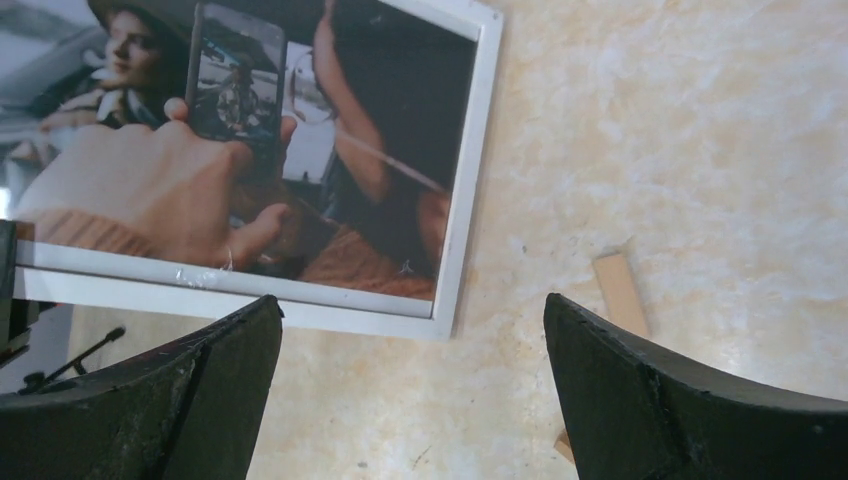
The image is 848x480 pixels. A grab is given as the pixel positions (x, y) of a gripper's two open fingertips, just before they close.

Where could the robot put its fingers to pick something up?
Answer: [[590, 301], [651, 286]]

